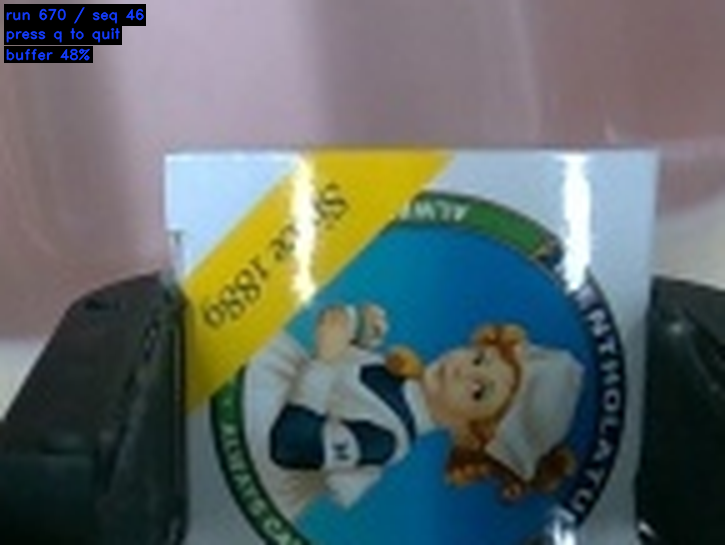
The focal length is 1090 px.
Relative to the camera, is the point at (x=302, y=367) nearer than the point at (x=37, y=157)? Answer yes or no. Yes.
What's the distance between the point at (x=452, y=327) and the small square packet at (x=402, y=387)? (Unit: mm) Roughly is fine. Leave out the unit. 7
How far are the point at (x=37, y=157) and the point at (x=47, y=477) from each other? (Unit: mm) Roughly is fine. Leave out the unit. 230
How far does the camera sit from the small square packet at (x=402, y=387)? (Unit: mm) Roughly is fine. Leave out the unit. 101
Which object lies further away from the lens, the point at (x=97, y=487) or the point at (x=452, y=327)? point at (x=452, y=327)
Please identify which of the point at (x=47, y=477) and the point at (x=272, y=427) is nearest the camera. point at (x=47, y=477)
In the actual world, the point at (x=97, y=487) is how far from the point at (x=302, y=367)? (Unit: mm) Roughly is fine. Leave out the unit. 31
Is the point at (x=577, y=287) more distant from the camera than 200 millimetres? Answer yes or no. No.
